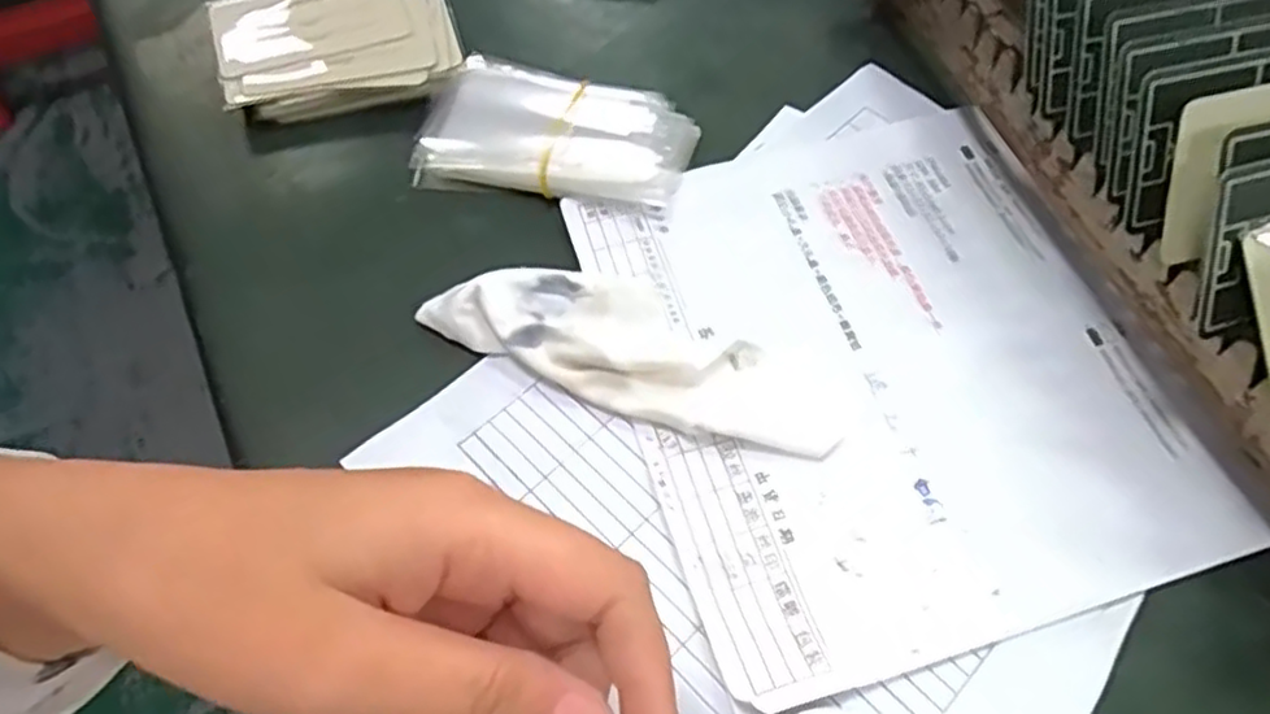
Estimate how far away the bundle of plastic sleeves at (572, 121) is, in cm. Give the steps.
Edges: (423, 121), (697, 144)
Physical size ≈ 11.9 cm
Apparent size = sqrt((697 - 423)^2 + (144 - 121)^2) = 275 px
Focal length ≈ 820 px
Depth = focal length * physical size / apparent size = 820 * 11.9 / 275 = 35.5 cm
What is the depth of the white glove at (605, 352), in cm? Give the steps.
Edges: (473, 277), (838, 444)
Physical size ≈ 14.7 cm
Apparent size = sqrt((838 - 473)^2 + (444 - 277)^2) = 401 px
Depth = focal length * physical size / apparent size = 820 * 14.7 / 401 = 30.1 cm
